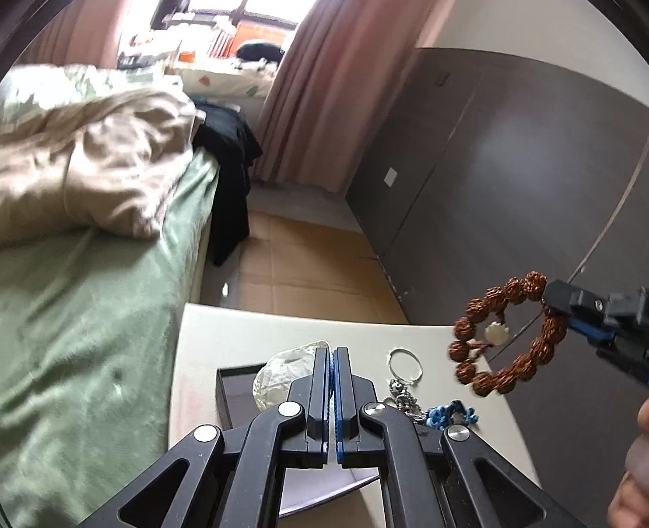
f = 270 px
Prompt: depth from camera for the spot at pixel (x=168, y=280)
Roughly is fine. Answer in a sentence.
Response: The spot at pixel (x=168, y=280) is at a depth of 29 cm.

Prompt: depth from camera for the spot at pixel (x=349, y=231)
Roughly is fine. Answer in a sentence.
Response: The spot at pixel (x=349, y=231) is at a depth of 150 cm.

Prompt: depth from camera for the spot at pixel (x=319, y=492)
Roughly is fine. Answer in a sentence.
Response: The spot at pixel (x=319, y=492) is at a depth of 17 cm.

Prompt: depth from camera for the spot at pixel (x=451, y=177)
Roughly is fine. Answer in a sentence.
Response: The spot at pixel (x=451, y=177) is at a depth of 95 cm.

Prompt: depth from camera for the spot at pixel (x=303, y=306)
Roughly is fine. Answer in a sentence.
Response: The spot at pixel (x=303, y=306) is at a depth of 95 cm.

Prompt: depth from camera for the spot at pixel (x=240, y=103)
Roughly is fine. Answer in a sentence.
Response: The spot at pixel (x=240, y=103) is at a depth of 130 cm.

